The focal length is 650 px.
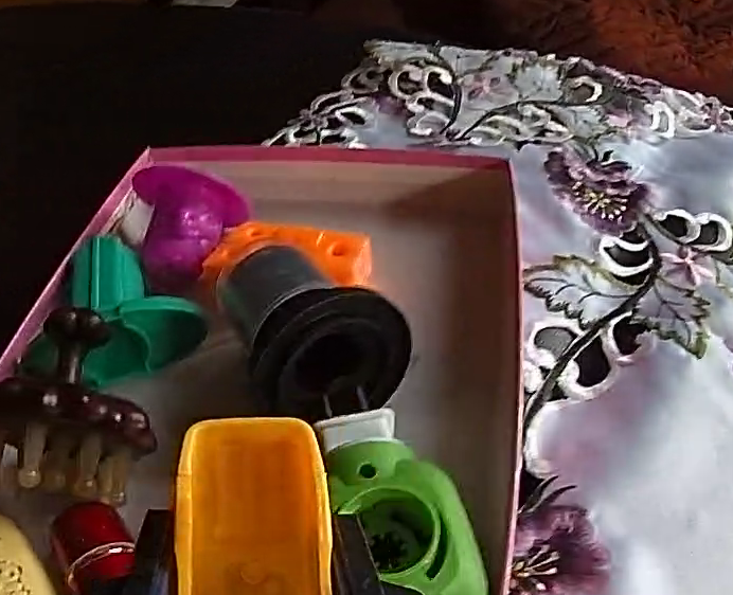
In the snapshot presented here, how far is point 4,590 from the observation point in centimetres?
15.6

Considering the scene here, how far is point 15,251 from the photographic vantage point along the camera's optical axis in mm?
317

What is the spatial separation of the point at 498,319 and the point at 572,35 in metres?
0.422

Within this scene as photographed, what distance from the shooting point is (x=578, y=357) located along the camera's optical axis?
25.7cm

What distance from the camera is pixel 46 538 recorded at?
0.187 meters

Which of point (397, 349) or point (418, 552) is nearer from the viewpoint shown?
point (418, 552)

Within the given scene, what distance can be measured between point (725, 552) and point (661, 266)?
14.2 cm

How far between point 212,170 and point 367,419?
17.4 cm

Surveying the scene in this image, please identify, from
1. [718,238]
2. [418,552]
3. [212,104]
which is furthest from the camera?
[212,104]

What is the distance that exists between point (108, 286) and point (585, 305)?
19.9 cm

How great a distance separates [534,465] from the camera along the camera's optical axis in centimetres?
22.4

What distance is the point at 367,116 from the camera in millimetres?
382

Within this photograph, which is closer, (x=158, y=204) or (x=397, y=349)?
(x=397, y=349)

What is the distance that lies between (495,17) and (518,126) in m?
0.316

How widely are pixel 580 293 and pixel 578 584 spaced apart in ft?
0.435

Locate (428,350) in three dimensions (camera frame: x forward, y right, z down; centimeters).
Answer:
(25.2, 2.4, 2.0)

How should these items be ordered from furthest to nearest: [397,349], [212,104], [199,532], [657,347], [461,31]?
1. [461,31]
2. [212,104]
3. [657,347]
4. [397,349]
5. [199,532]

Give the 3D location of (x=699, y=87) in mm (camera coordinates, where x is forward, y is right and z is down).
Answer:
(518, 309, -193)

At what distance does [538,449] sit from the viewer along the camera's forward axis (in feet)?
0.751

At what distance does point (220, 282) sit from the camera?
0.790 feet

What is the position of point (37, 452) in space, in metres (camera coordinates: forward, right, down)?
(0.173, -0.098, 0.046)

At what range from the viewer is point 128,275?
250 millimetres

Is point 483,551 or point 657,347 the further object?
point 657,347
